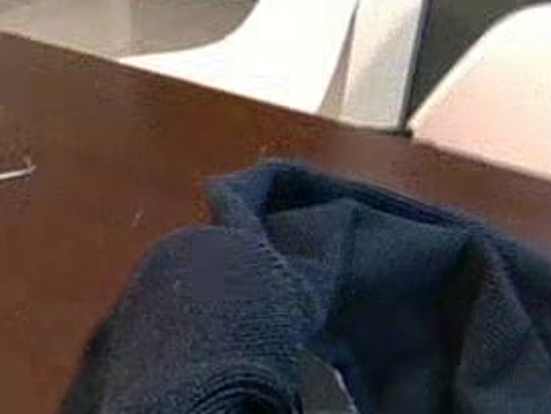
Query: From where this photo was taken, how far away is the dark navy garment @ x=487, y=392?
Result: 130 mm
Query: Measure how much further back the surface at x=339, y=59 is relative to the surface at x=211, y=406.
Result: 1106 mm
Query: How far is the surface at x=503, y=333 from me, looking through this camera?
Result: 134 mm
